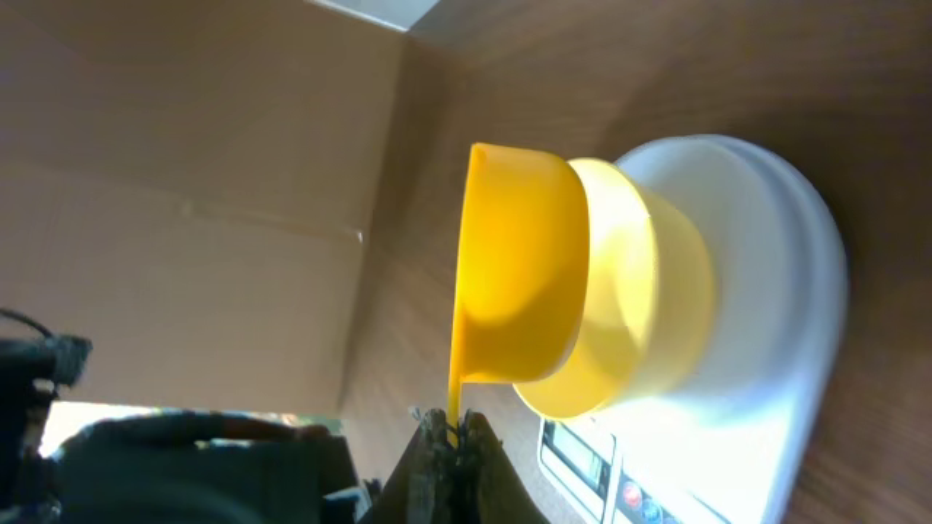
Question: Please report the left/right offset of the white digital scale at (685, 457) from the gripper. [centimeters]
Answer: 10.1 centimeters to the right.

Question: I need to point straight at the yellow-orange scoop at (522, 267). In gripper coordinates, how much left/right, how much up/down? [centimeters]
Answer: Move 1.3 centimeters to the right and 2.8 centimeters up.

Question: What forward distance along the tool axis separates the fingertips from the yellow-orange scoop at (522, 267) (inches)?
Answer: Approximately 0.8 inches.

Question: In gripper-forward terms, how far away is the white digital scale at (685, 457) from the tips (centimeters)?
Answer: 8.7 centimeters from the fingertips.

